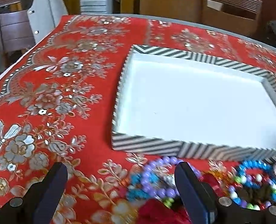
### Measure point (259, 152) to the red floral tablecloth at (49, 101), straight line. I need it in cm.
About 32.4 cm.

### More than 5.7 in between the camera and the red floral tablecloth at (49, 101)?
Yes.

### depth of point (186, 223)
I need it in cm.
About 15.0 cm.

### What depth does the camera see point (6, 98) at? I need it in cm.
About 28.0 cm.

